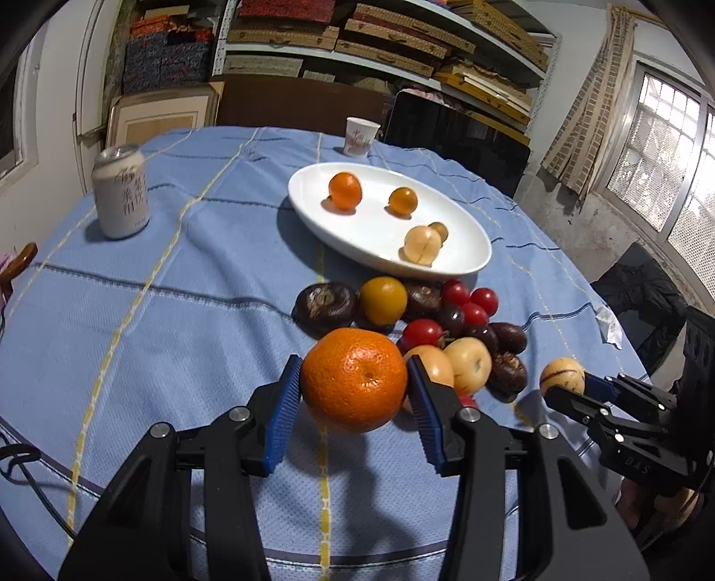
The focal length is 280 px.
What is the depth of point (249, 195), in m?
0.319
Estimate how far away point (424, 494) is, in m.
0.126
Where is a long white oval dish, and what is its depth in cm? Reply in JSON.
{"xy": [371, 237], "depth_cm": 29.6}
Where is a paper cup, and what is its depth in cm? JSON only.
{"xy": [361, 132], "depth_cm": 49.7}
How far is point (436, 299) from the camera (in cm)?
22.9
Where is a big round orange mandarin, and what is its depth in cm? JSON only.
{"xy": [353, 374], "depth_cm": 9.9}
